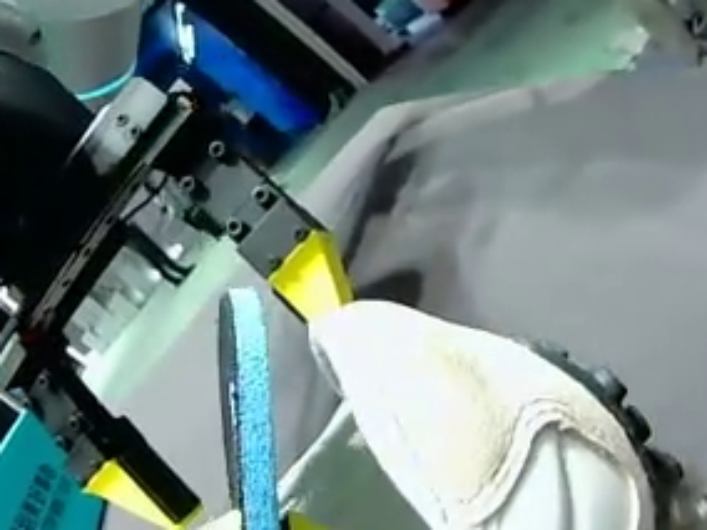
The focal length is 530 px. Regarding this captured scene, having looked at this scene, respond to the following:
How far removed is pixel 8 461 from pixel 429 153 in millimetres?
541

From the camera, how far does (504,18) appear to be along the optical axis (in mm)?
3850

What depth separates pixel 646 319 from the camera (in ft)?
0.608

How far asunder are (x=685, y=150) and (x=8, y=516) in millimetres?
598

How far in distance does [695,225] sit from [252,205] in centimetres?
18.3

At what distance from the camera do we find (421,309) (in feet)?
1.060

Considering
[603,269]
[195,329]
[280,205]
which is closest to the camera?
[280,205]

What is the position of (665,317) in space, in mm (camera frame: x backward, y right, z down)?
(-177, 121, 16)

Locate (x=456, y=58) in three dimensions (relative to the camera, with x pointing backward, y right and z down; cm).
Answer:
(-406.3, 87.4, -170.3)

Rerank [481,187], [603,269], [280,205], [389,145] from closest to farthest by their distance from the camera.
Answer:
[280,205] → [603,269] → [481,187] → [389,145]

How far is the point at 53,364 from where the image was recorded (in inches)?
6.77

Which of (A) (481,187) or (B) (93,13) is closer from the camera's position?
(B) (93,13)

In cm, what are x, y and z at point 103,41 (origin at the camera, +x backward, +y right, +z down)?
(-27.9, -14.8, -14.3)

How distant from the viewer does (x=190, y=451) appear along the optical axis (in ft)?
1.464

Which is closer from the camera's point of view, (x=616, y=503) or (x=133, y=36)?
(x=616, y=503)

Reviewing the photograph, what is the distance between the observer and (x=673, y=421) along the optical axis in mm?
146

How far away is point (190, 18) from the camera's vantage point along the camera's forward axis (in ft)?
18.447

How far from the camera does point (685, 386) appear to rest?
0.151 m

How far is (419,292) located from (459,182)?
11.5 centimetres

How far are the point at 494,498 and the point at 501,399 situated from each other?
0.017m

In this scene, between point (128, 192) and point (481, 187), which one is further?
point (481, 187)

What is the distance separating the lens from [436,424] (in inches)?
3.22

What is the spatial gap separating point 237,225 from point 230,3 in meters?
6.434
